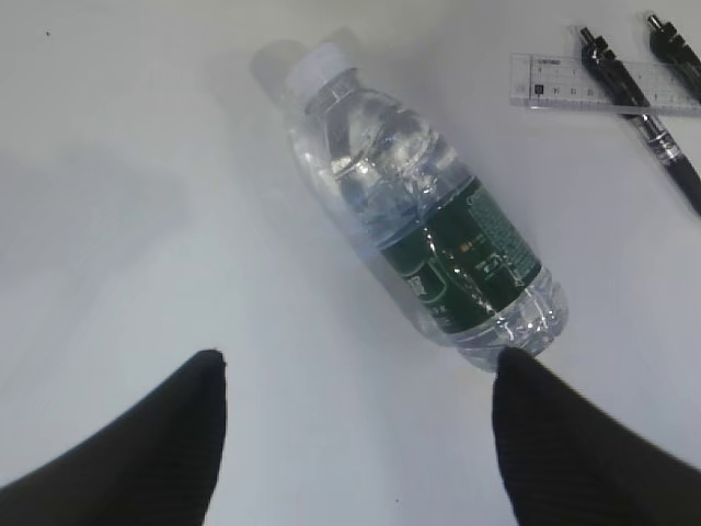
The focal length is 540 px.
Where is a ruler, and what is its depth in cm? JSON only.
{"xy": [546, 81], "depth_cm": 30.5}
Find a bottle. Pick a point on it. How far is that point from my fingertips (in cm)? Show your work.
Where the fingertips would meet: at (361, 386), depth ≈ 12.0 cm
Bottle: at (388, 175), depth ≈ 24.5 cm
Forward = object depth - fingertip depth = 24.5 - 12.0 = 12.5 cm
Right of the fingertips ≈ 1.5 cm
Down from the fingertips ≈ -6.3 cm
Total distance = sqrt(forward^2 + right^2 + down^2) = sqrt(12.5^2 + 1.5^2 + (-6.3)^2) = 14.1 cm
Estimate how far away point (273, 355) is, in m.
0.288
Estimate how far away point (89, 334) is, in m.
0.276
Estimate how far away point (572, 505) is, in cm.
8.2
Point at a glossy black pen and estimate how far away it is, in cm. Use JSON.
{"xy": [599, 60], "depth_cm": 30.4}
